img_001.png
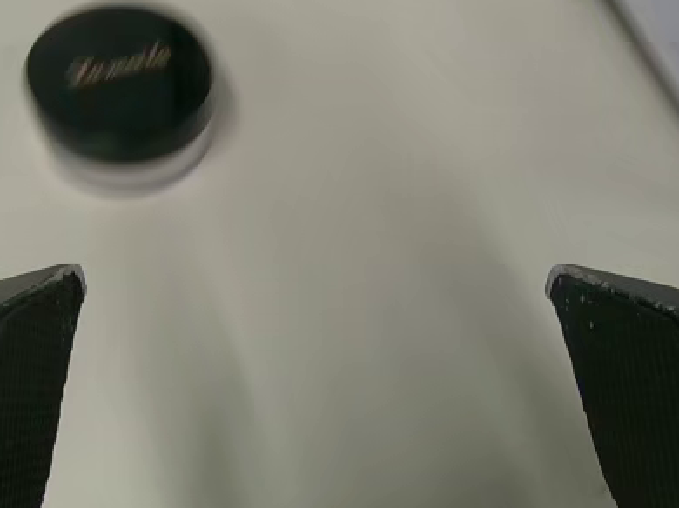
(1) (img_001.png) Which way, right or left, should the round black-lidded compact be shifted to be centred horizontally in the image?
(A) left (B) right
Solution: (B) right
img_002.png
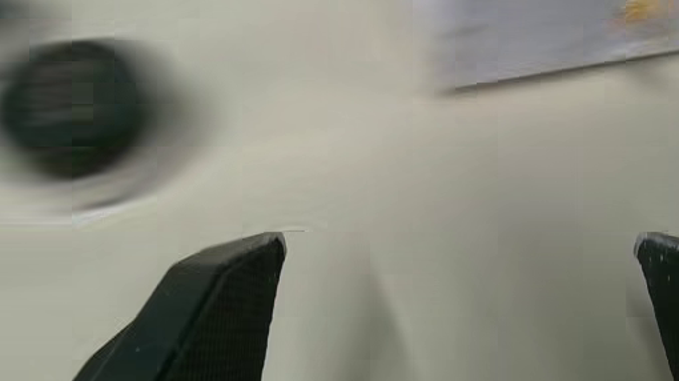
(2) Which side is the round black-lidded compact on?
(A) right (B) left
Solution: (B) left
